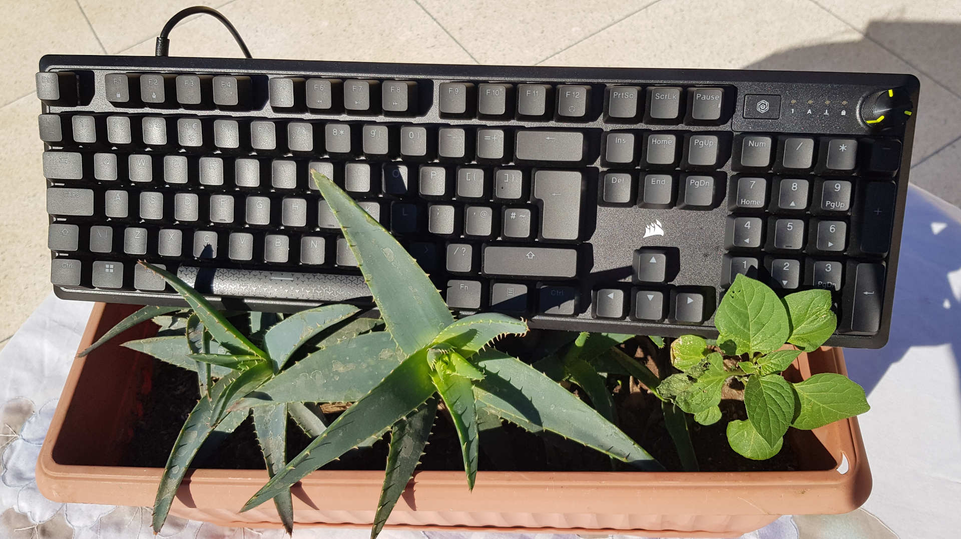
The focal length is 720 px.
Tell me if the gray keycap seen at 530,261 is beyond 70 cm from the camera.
Nope.
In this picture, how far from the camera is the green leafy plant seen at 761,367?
36.0 cm.
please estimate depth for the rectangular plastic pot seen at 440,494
34.9 cm.
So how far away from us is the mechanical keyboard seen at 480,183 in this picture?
37.2 cm.
